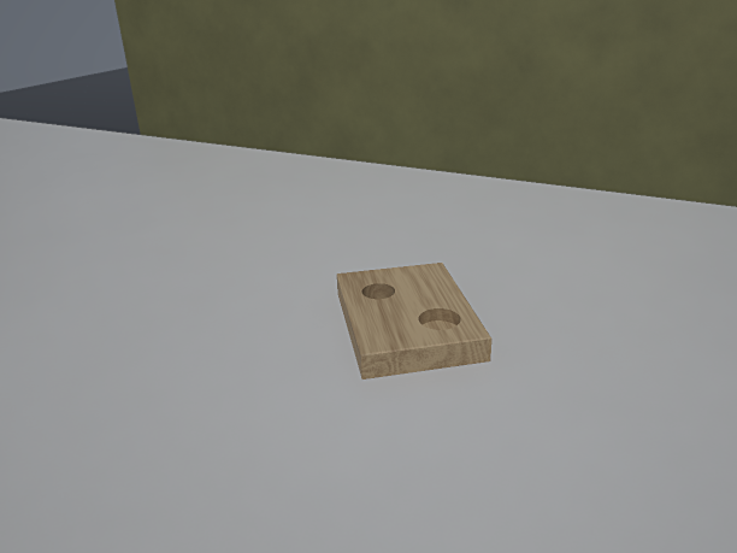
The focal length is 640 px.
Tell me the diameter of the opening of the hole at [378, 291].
1.4 centimetres.
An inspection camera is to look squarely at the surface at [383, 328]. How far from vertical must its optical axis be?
0°.
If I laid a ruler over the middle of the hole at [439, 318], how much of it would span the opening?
1.6 centimetres.
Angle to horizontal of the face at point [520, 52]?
90°.
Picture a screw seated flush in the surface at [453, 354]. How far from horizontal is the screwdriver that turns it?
0°.
